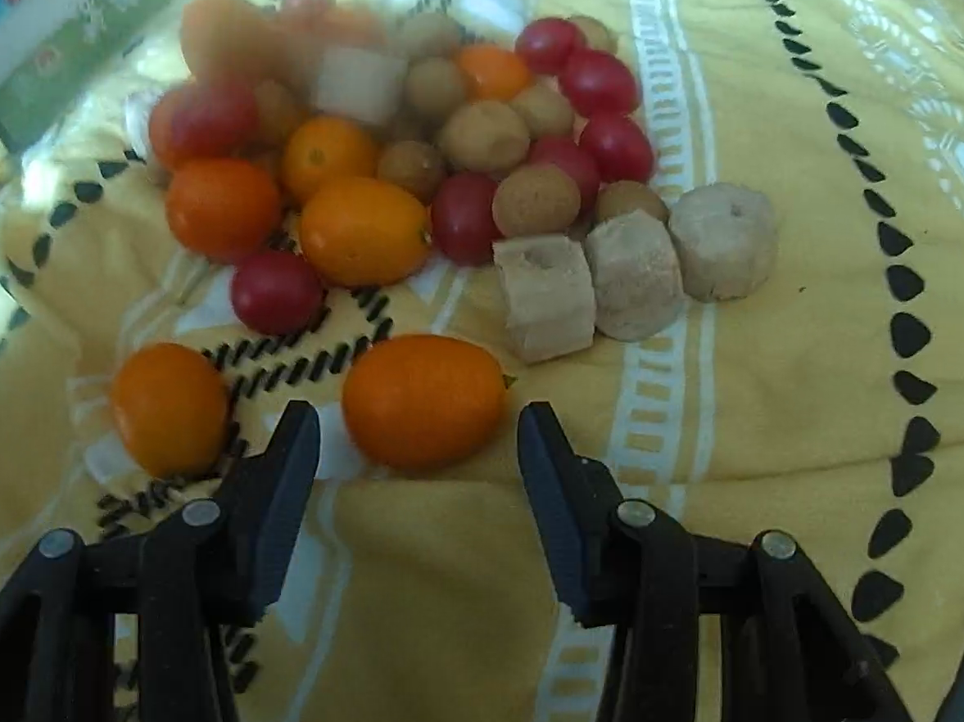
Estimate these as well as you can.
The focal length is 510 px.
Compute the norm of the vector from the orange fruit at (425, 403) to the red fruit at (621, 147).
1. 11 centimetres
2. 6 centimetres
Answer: 1
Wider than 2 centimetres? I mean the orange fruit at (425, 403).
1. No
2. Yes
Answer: 2
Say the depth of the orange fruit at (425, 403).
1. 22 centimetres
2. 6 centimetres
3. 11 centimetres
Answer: 3
